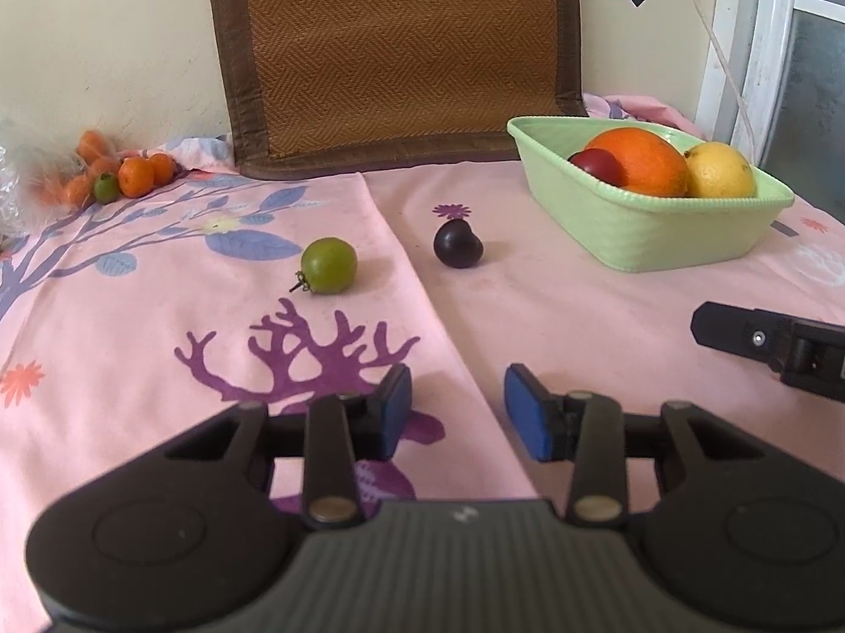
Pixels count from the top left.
Operator: If this photo is mirrored horizontally, which side of the dark purple fruit at column 459, row 246 will the red fruit at column 596, row 162 be on, left or right?
Robot: Left
Operator: If a laser pointer's dot moved from the dark purple fruit at column 459, row 246 to the green fruit at column 328, row 262 on a screen displaying this picture, would it travel left or right?
Robot: Left
Operator: In a mirrored copy of this image, which would be further right, the green fruit at column 328, row 262 or the red fruit at column 596, row 162?
Robot: The green fruit
